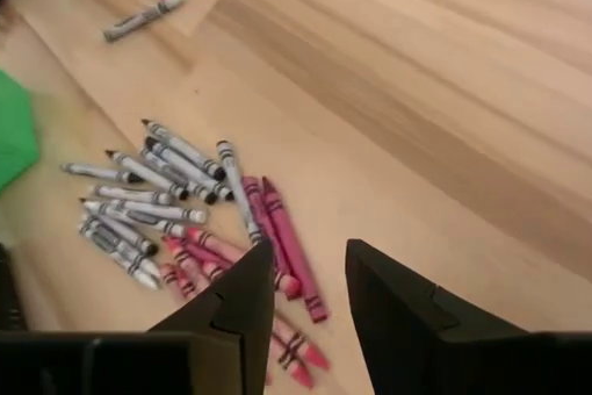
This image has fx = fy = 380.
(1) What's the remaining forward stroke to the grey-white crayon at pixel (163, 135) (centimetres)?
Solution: Approx. 17.8 centimetres.
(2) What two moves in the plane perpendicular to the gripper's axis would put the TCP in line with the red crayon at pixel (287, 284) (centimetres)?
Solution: The gripper should go 0.6 centimetres left and 6.6 centimetres down.
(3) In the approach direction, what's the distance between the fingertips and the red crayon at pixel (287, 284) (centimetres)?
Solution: The red crayon at pixel (287, 284): 8.0 centimetres.
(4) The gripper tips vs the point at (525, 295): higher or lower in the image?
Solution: In the image, the gripper tips appear higher than the point at (525, 295).
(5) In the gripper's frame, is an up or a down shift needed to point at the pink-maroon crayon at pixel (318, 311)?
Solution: It's down in the gripper's frame.
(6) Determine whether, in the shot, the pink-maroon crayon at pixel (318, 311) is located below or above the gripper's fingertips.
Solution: The pink-maroon crayon at pixel (318, 311) appears below the gripper's fingertips in the shot.
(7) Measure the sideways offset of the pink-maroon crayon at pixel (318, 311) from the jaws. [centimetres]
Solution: It's 1.1 centimetres right.
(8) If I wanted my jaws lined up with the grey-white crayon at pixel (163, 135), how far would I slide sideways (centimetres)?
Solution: 9.6 centimetres left, approximately.
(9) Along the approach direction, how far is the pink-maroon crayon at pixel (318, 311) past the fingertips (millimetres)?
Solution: Estimated 72 millimetres.
